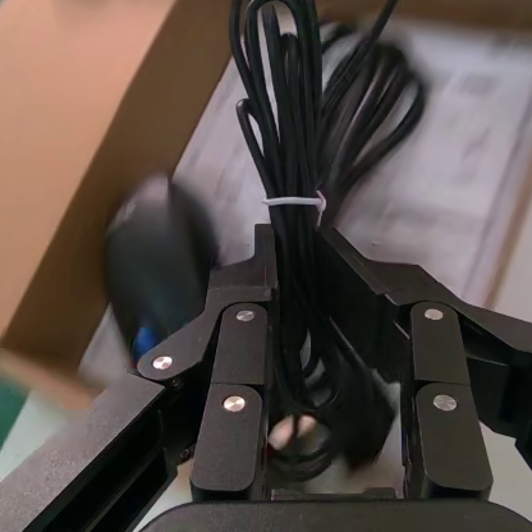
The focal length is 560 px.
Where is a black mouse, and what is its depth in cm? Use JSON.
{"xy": [159, 237], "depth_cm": 25.4}
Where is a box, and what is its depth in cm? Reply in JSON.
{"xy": [85, 81], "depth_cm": 29.3}
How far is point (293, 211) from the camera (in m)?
0.15
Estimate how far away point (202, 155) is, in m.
0.31
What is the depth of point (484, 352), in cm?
11.3
